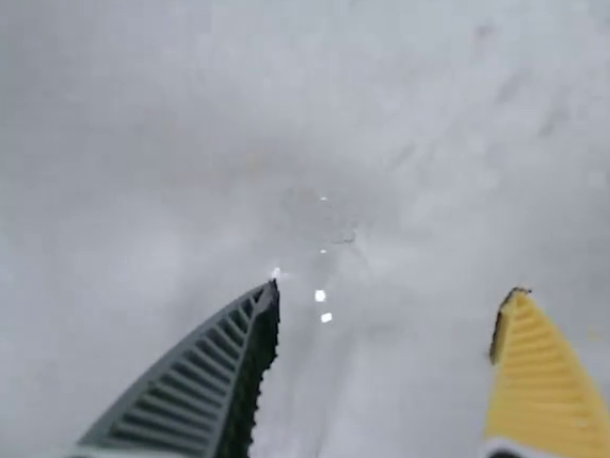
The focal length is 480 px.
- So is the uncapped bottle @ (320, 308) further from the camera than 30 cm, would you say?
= No.
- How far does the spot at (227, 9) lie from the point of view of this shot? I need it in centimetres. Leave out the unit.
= 13.3
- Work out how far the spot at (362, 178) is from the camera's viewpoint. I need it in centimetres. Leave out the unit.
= 15.3
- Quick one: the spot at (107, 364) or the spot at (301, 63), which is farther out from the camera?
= spot at (107, 364)
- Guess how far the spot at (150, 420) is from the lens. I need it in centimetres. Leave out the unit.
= 8.5
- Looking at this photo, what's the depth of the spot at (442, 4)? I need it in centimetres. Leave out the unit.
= 13.2
